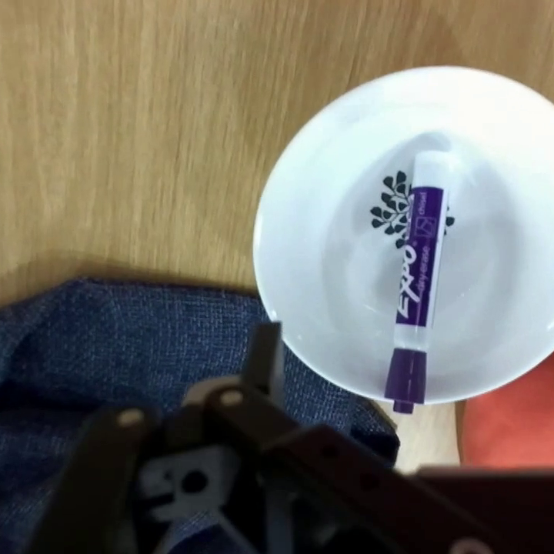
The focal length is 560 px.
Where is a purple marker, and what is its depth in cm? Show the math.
Position in the image: (433, 162)
Endpoints: (402, 412), (437, 152)
Size in pixels = √((437 - 402)² + (412 - 152)²) = 262 px
Physical size ≈ 11.6 cm
Depth = focal length · physical size / size in pixels = 560 · 11.6 / 262 = 24.8 cm
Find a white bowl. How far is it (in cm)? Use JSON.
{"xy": [525, 245], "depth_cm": 26.7}
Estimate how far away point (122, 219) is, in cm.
29.1
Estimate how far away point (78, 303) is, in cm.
30.6
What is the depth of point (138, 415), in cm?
10.8
